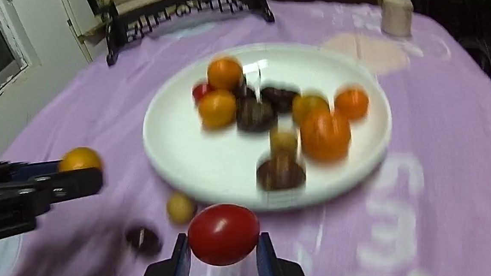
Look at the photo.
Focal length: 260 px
[request] Suppose a depth sensor read the dark cherry seen at (x=142, y=239) as exactly as far away as the red tomato seen at (x=223, y=234), and the reading for the red tomato seen at (x=223, y=234) was accurate. Was the reading for the dark cherry seen at (x=142, y=239) too low or too high?
[reply] too low
[request] Scanning the image column by column from left to right, which do you reach first, the dark cherry seen at (x=142, y=239) or the red tomato seen at (x=223, y=234)?
[reply] the dark cherry
[request] If the photo were cut vertically halfway between the dark cherry seen at (x=142, y=239) and the red tomato seen at (x=223, y=234), would the red tomato seen at (x=223, y=234) be on the right or left piece?
[reply] right
